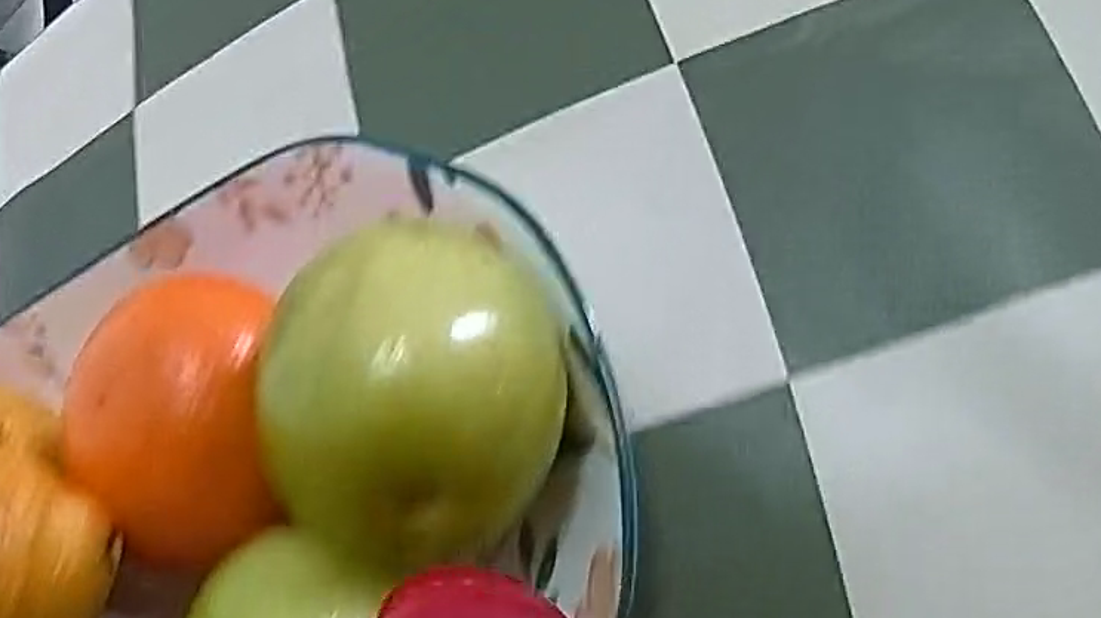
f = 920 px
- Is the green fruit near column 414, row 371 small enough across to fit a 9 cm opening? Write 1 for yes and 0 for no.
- 1
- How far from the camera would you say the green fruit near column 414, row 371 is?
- Depth: 0.135 m.
